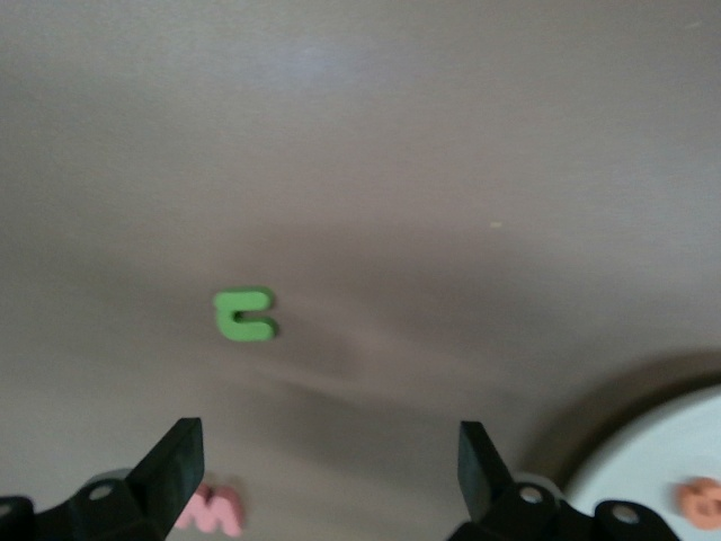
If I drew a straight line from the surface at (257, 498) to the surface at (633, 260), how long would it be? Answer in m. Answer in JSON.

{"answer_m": 0.221}

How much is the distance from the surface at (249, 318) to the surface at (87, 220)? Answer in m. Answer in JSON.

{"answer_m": 0.084}

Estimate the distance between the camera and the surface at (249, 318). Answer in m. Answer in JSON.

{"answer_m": 0.202}

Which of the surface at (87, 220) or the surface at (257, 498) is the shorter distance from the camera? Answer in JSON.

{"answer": "surface at (87, 220)"}

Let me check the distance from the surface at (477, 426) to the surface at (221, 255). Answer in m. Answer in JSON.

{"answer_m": 0.129}

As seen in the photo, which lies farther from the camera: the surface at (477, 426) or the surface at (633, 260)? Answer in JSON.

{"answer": "surface at (633, 260)"}

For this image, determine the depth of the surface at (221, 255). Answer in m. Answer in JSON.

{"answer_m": 0.197}

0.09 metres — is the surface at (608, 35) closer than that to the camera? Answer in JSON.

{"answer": false}

